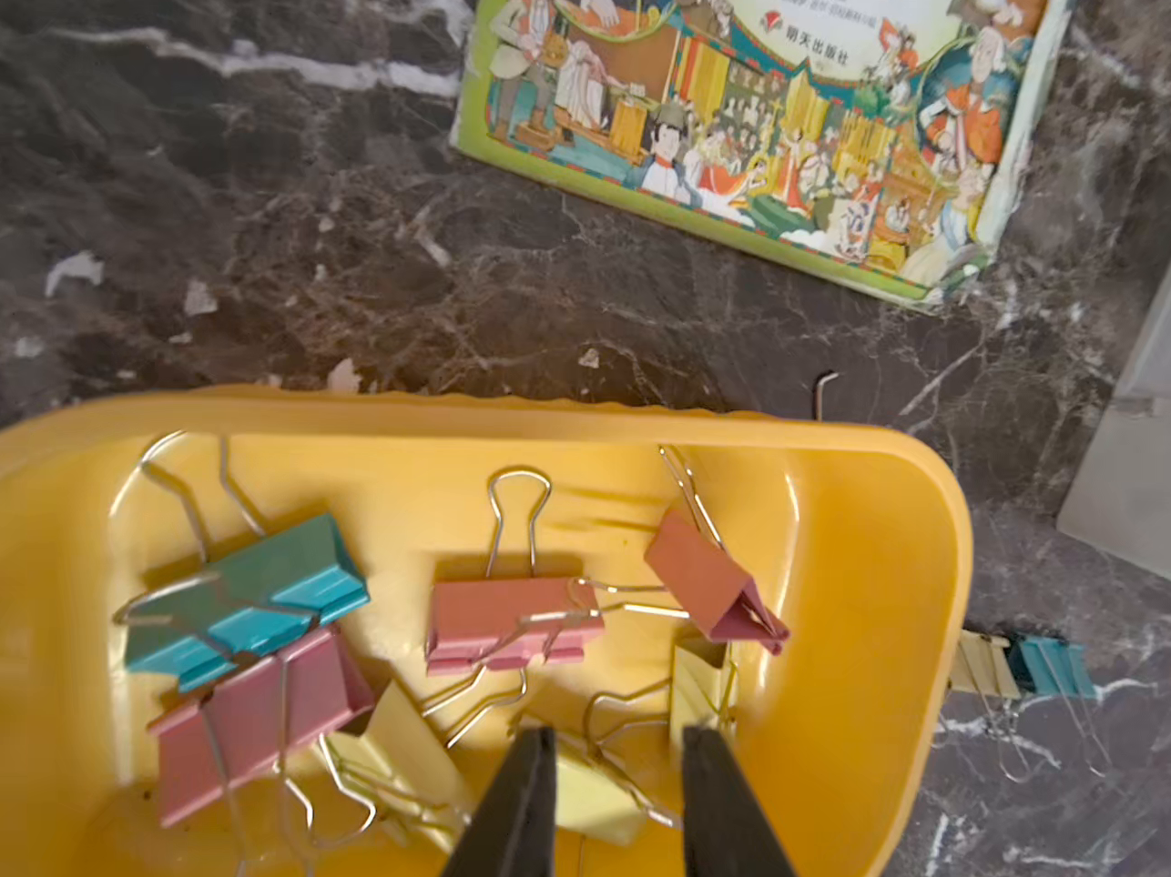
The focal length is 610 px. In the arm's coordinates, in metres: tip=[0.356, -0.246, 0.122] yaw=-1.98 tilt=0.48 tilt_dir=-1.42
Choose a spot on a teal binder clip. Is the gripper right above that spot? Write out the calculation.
Teal binder clip: pixel (278, 589)
Going straight down, the gripper lands at: (484, 519)
Error right in the image ≈ -0.054 m
Error up in the image ≈ -0.003 m
Image right, in the arm's axes = (cos(yaw), sin(yaw)) = (cos(-1.98), sin(-1.98)) = (-0.398, -0.917)
Image up, in the arm's axes = (-sin(yaw), cos(yaw)) = (0.917, -0.398)
Move = error right × image right + error up × image up = -0.054 × (-0.398, -0.917) + (-0.003) × (0.917, -0.398) = (0.019, 0.051) m
Goal = tip + move = (0.356, -0.246) + (0.019, 0.051) = (0.375, -0.195) m
Length of the move = √(0.019² + 0.051²) = 0.054 m
Lined up (within 0.02 m)? 0.054 ≥ 0.02, so no
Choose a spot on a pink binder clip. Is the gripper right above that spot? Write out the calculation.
Pink binder clip: pixel (503, 623)
Going straight down, the gripper lands at: (484, 519)
Error right in the image ≈ 0.001 m
Error up in the image ≈ -0.025 m
Image right, in the arm's axes = (cos(yaw), sin(yaw)) = (cos(-1.98), sin(-1.98)) = (-0.398, -0.917)
Image up, in the arm's axes = (-sin(yaw), cos(yaw)) = (0.917, -0.398)
Move = error right × image right + error up × image up = 0.001 × (-0.398, -0.917) + (-0.025) × (0.917, -0.398) = (-0.023, 0.009) m
Goal = tip + move = (0.356, -0.246) + (-0.023, 0.009) = (0.333, -0.237) m
Length of the move = √((-0.023)² + 0.009²) = 0.025 m
Lined up (within 0.02 m)? 0.025 ≥ 0.02, so no
